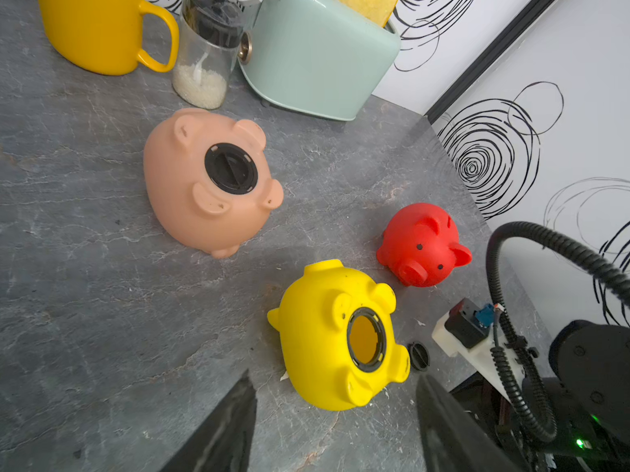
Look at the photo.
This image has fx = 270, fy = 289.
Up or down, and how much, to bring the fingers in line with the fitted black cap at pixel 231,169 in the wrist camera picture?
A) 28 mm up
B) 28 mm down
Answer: A
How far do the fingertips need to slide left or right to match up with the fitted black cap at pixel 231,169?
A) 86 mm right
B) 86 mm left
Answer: B
